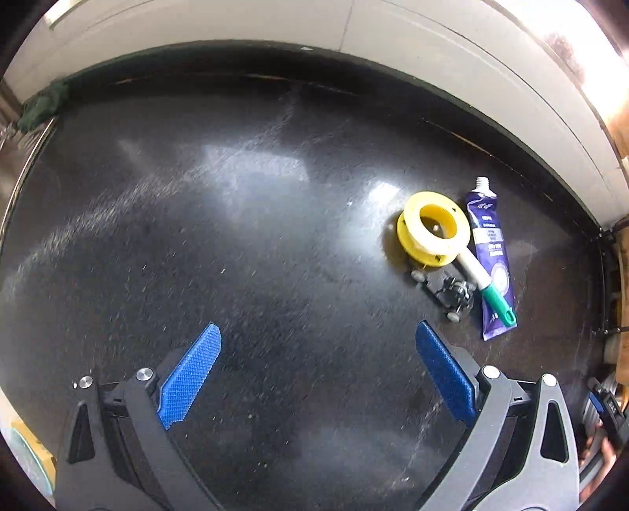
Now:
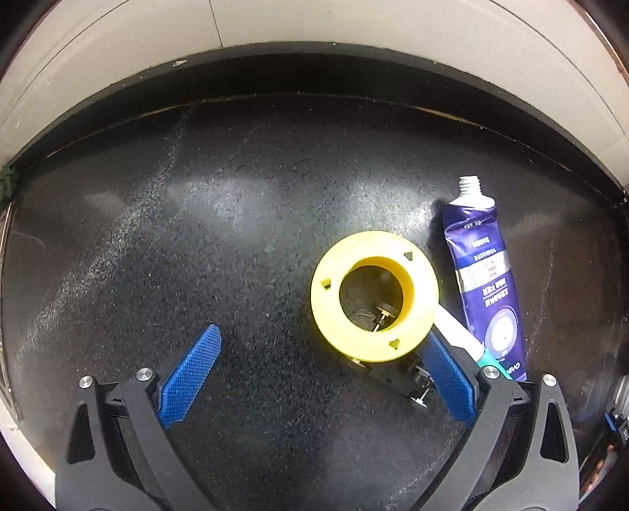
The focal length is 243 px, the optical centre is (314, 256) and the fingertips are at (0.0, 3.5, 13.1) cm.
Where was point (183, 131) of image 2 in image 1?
[293, 103]
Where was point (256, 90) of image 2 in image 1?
[352, 91]
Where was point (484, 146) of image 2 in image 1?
[491, 170]
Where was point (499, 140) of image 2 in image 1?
[502, 167]
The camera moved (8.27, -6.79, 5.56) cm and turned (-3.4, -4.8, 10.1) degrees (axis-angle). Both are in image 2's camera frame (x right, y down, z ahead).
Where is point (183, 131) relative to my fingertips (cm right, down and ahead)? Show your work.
In image 1: (293, 103)
Lens distortion: too large to triangulate
Depth ≈ 15.8 cm
Right of the camera ≈ -10.8 cm
Down from the camera ≈ -10.2 cm
From the fingertips = (right, down, depth) - fingertips = (-10.8, -10.2, 15.8) - (0.0, 3.5, 13.1) = (-10.8, -13.7, 2.7) cm
Between the fingers? no
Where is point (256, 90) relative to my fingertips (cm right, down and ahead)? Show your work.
In image 1: (352, 91)
Lens distortion: too large to triangulate
Depth ≈ 16.7 cm
Right of the camera ≈ -5.0 cm
Down from the camera ≈ -14.1 cm
From the fingertips = (right, down, depth) - fingertips = (-5.0, -14.1, 16.7) - (0.0, 3.5, 13.1) = (-5.0, -17.6, 3.6) cm
Between the fingers? no
